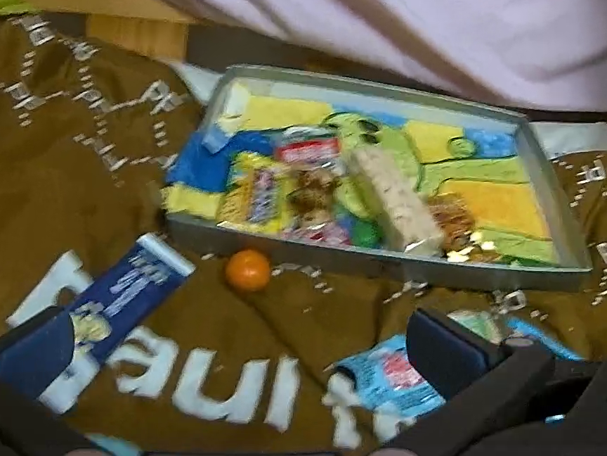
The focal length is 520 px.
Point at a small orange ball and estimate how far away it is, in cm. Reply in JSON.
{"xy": [246, 269], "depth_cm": 37.9}
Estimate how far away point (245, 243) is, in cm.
39.5
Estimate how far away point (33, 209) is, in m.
0.326
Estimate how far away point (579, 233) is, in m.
0.394
